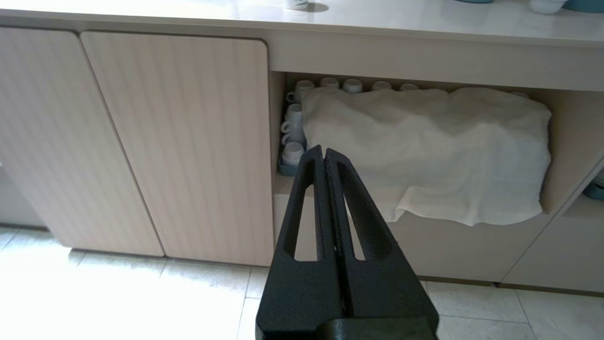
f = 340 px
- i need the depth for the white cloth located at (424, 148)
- approximately 94.7 cm
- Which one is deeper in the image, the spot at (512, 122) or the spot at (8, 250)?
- the spot at (8, 250)
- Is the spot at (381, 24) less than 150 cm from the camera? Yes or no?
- yes
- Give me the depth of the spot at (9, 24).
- approximately 70.3 cm
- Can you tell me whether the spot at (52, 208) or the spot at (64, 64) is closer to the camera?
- the spot at (64, 64)
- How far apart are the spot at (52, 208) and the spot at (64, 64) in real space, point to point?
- approximately 58.6 cm
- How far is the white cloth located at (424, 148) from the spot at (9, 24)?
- approximately 102.0 cm
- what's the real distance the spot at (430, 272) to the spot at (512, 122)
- approximately 56.7 cm
